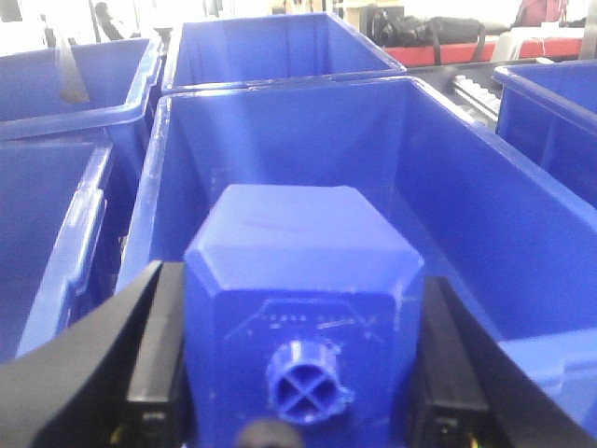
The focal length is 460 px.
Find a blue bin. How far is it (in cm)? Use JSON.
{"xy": [235, 53], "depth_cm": 103.6}
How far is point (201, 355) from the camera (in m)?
0.079
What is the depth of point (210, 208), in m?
0.673
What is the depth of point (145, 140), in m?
0.528
